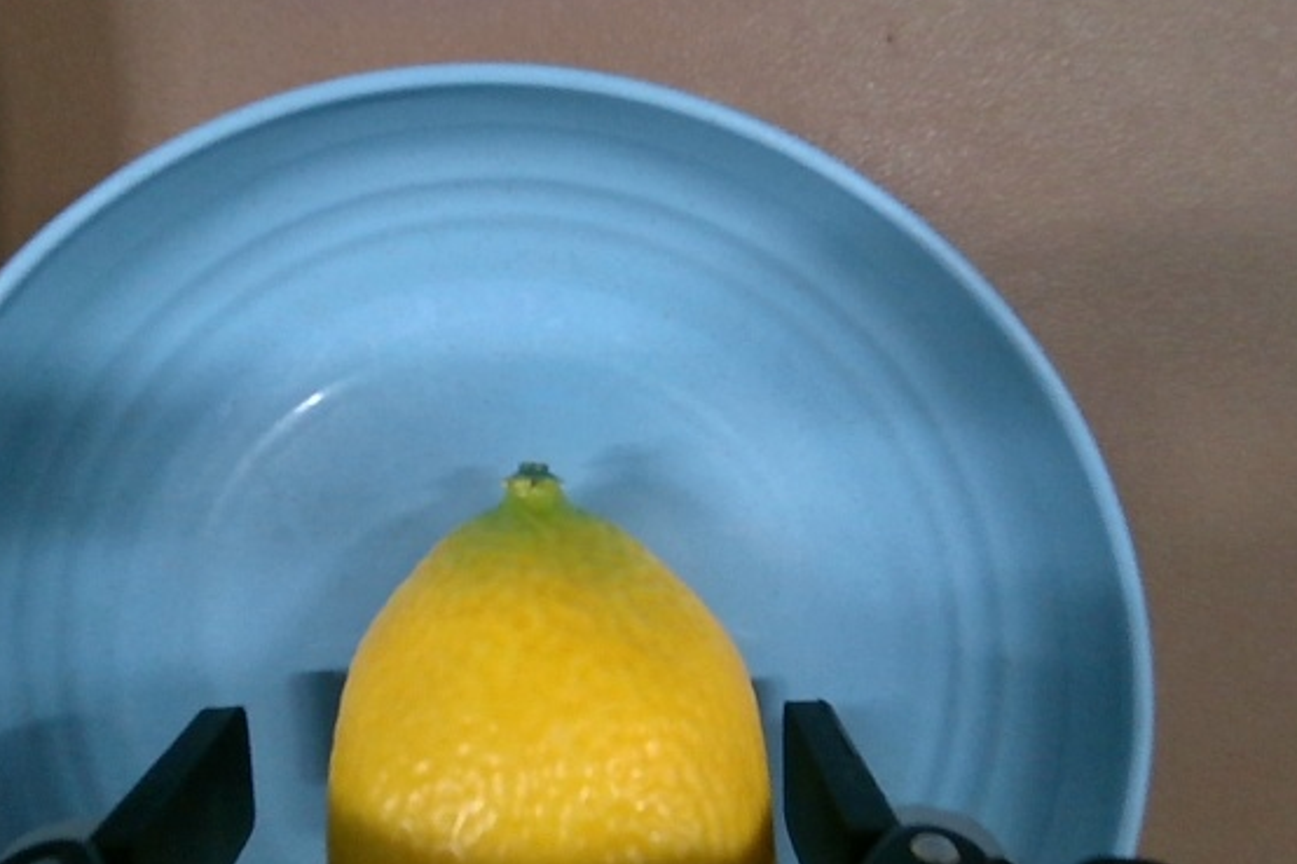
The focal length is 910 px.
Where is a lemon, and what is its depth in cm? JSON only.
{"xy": [551, 755], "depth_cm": 10.0}
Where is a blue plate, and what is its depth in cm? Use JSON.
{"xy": [284, 347], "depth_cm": 14.7}
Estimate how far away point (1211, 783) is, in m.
0.16
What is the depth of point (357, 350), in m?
0.15
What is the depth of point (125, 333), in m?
0.14
